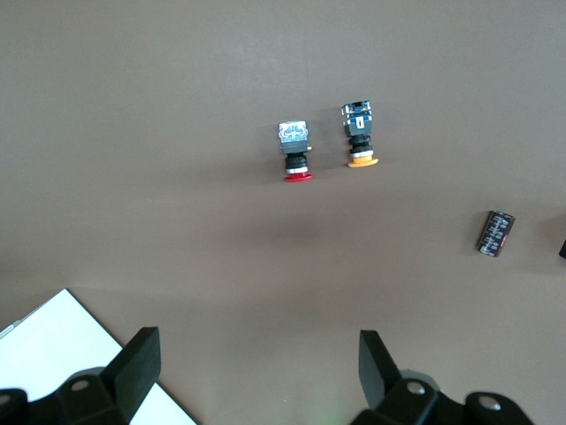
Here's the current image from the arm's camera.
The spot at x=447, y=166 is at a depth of 47.4 cm.
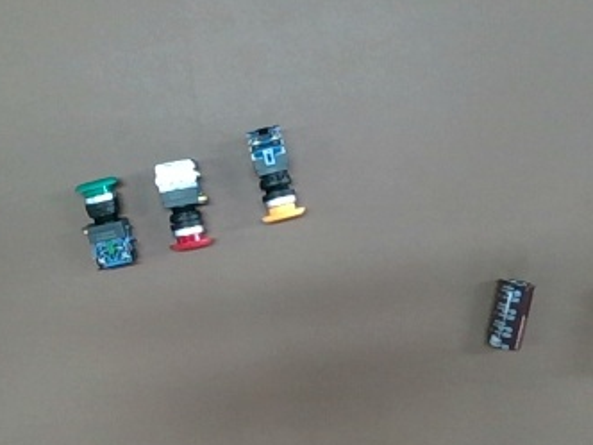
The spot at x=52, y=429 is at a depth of 65.1 cm.
